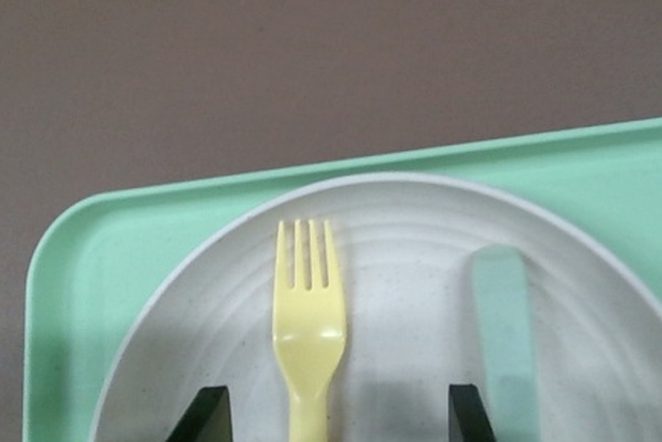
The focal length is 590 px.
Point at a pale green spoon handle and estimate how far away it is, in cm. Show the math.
Location: (503, 332)
Edges: (480, 348), (532, 344)
Apparent size = sqrt((532 - 480)^2 + (348 - 344)^2) = 52 px
Actual size ≈ 1.6 cm
Depth = focal length * actual size / apparent size = 590 * 1.6 / 52 = 18.2 cm
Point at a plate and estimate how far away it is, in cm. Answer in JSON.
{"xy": [407, 271], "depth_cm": 20.7}
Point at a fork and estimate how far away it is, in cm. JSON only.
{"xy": [309, 332], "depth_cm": 20.2}
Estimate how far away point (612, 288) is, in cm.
18.2
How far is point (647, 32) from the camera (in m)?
0.215
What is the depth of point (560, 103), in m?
0.216
